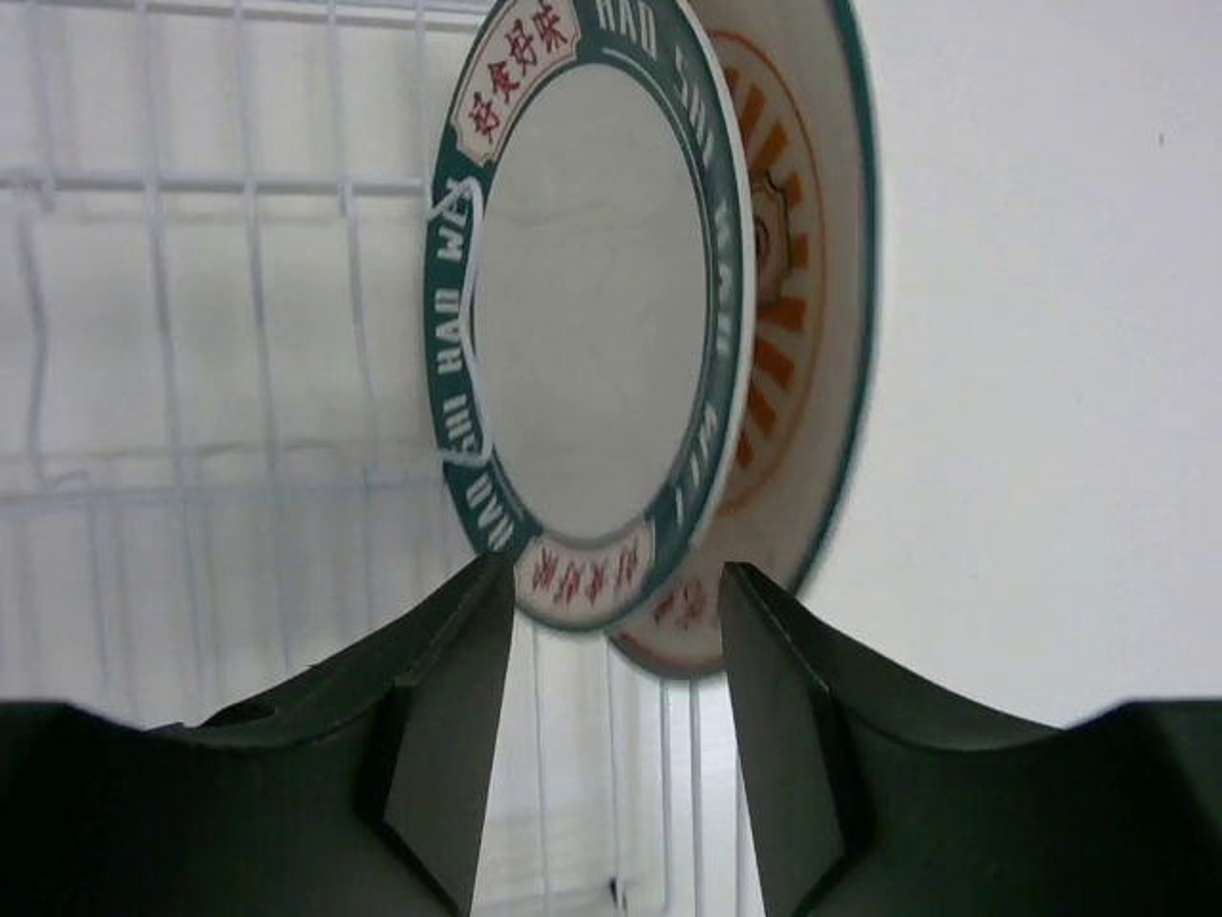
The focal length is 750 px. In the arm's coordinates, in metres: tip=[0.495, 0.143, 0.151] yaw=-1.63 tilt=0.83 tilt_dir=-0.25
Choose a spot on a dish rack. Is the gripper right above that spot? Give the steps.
Dish rack: at (226, 505)
Spot straight below the gripper: (568, 535)
Offset right in the picture ≈ -0.117 m
Offset up in the picture ≈ 0.001 m
Picture right, in the arm's axes = (cos(yaw), sin(yaw)) = (cos(-1.63), sin(-1.63)) = (-0.059, -0.998)
Picture up, in the arm's axes = (-sin(yaw), cos(yaw)) = (0.998, -0.059)
Move = offset right × picture right + offset up × picture up = -0.117 × (-0.059, -0.998) + 0.001 × (0.998, -0.059) = (0.008, 0.117) m
Target = tip + move = (0.495, 0.143) + (0.008, 0.117) = (0.503, 0.260) m
Length of the move = √(0.008² + 0.117²) = 0.117 m
Lined up (within 0.02 m)? 0.117 ≥ 0.02, so no
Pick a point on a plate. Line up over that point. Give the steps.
Plate: at (566, 75)
Spot straight below the gripper: (568, 535)
Offset right in the picture ≈ 0.000 m
Offset up in the picture ≈ 0.124 m
Picture right, in the arm's axes = (cos(yaw), sin(yaw)) = (cos(-1.63), sin(-1.63)) = (-0.059, -0.998)
Picture up, in the arm's axes = (-sin(yaw), cos(yaw)) = (0.998, -0.059)
Move = offset right × picture right + offset up × picture up = 0.000 × (-0.059, -0.998) + 0.124 × (0.998, -0.059) = (0.124, -0.007) m
Target = tip + move = (0.495, 0.143) + (0.124, -0.007) = (0.619, 0.136) m
Length of the move = √(0.124² + (-0.007)²) = 0.124 m
Lined up before the move (within 0.02 m)? 0.124 ≥ 0.02, so no
